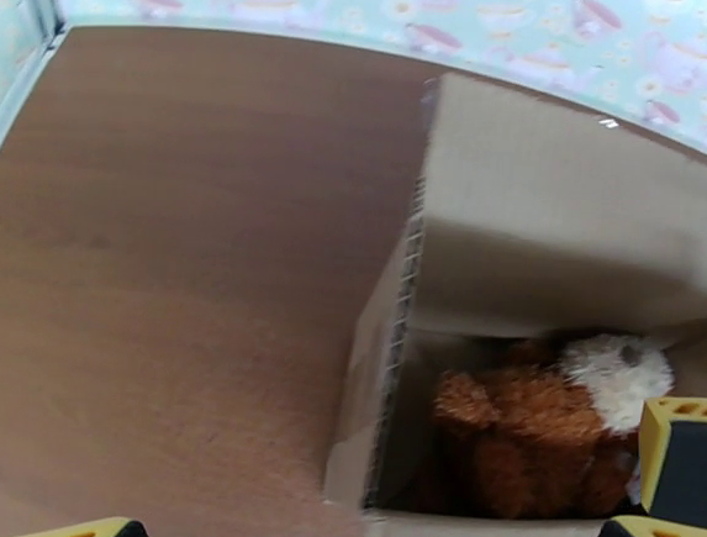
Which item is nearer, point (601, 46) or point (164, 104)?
point (164, 104)

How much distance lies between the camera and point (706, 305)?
0.27 metres

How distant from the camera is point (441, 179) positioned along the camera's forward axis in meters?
0.23

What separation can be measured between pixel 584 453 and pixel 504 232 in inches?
5.83

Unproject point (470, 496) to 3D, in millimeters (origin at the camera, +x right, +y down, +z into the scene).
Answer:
(68, 133, 279)

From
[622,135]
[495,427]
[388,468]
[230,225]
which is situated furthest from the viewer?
[230,225]

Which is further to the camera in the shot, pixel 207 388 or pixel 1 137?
pixel 1 137

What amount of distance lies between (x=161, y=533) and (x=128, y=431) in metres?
0.07

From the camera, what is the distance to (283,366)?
0.36 m

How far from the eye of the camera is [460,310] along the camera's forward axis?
1.108ft

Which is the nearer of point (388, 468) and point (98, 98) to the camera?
point (388, 468)

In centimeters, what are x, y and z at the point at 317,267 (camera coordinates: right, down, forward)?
(-2.7, -0.1, 39.9)

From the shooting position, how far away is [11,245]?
364 mm

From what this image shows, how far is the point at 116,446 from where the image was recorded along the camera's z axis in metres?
0.32

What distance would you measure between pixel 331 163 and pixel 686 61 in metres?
0.45

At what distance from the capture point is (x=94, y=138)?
42.0 cm

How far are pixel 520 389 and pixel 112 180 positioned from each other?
0.36 metres

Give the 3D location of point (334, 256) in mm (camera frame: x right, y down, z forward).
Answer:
(-15, -10, 405)

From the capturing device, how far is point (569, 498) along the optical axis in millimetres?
275

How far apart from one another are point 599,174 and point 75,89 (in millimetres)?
472

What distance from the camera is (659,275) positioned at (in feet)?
0.83

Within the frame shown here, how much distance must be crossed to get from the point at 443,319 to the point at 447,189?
145 mm

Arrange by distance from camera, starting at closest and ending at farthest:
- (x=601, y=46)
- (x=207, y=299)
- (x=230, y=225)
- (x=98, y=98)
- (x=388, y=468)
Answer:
(x=388, y=468), (x=207, y=299), (x=230, y=225), (x=98, y=98), (x=601, y=46)
